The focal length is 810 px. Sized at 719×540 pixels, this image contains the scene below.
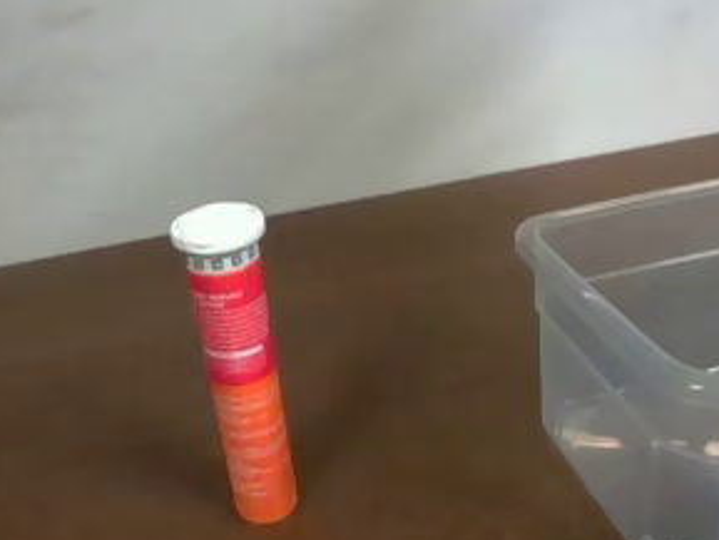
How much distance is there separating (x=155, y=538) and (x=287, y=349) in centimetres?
15.1

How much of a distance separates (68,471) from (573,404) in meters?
0.238

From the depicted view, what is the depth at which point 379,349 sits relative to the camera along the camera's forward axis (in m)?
0.456

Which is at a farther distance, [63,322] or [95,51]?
[95,51]

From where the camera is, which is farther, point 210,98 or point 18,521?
point 210,98

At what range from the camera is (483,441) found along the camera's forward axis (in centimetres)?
38.0

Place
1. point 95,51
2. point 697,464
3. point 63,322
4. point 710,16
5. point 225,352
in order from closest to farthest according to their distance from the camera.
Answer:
1. point 697,464
2. point 225,352
3. point 63,322
4. point 95,51
5. point 710,16

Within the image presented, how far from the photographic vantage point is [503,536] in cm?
32.7

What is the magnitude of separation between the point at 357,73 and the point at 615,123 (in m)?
0.219

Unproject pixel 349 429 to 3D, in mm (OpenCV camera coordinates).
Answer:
(-6, 78, 396)

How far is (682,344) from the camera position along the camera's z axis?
1.298ft

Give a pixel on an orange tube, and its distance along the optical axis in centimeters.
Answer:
[245,367], 30.4 centimeters

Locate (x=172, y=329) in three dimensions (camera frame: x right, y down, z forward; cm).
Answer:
(-11.8, 3.7, 49.4)

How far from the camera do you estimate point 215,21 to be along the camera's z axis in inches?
22.57

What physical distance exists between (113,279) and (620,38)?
0.426 meters

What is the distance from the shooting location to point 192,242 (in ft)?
0.903

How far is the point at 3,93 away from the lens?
1.826 ft

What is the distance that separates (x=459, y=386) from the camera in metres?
0.419
